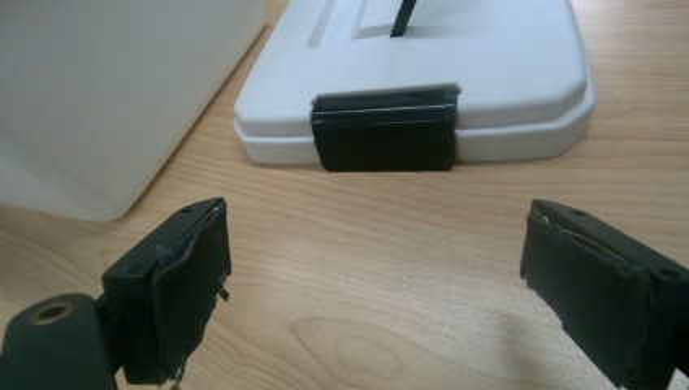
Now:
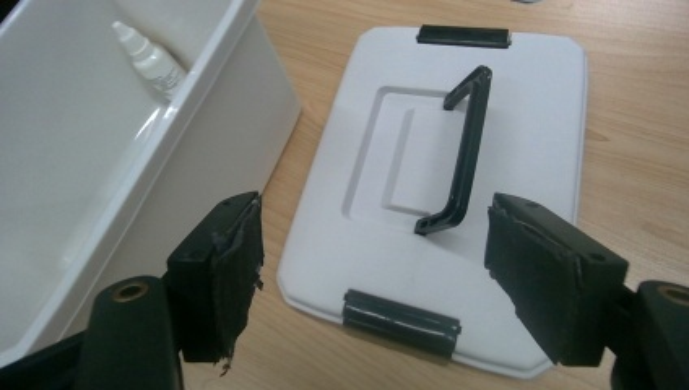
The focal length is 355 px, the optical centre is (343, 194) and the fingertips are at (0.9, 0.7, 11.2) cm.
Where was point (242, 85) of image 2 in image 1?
out of view
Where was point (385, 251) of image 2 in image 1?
[359, 58]
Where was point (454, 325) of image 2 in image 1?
[451, 91]
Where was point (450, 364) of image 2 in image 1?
[458, 166]
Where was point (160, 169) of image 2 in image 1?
out of view
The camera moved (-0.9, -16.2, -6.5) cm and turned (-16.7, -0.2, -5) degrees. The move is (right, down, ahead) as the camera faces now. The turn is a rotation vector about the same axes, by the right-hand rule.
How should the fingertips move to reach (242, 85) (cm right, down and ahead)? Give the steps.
Same point in image 1: out of view, so can't triangulate
Depth ≈ 22.5 cm
Right of the camera = (x − centre x) × depth ÷ focal length = (242 − 343) × 22.5 ÷ 355 = -6.4 cm
Down from the camera = (y − centre y) × depth ÷ focal length = (85 − 194) × 22.5 ÷ 355 = -6.9 cm
Offset = (right, down, depth) − fingertips = (-6.4, -6.9, 22.5) − (0.9, 0.7, 11.2) = (-7.3, -7.6, 11.3) cm
Between the fingers? no
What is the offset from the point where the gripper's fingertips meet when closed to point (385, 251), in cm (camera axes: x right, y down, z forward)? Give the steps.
Same point in image 1: (359, 58)
Lens distortion: small
Without the rotation = (359, 58) rotated by (16.7, 0.2, 5) degrees = (382, -77)
Parallax in y = -77 − 251 = -328 px
Pixels from centre = -77 − 194 = -271 px
Depth = (focal length × move down − pixels from centre × move ahead) ÷ parallax = (355 × (-16.2) − (-271) × (-6.5)) ÷ (-328) = (-5751 − 1761.5) ÷ (-328) = -7512.5 ÷ (-328) = 22.9 cm
Right of the camera = (x − centre x) × depth ÷ focal length = (385 − 343) × 22.9 ÷ 355 = 2.7 cm
Down from the camera = (y − centre y) × depth ÷ focal length = (251 − 194) × 22.9 ÷ 355 = 3.7 cm
Offset = (right, down, depth) − fingertips = (2.7, 3.7, 22.9) − (0.9, 0.7, 11.2) = (1.8, 3.0, 11.7) cm
Between the fingers? no
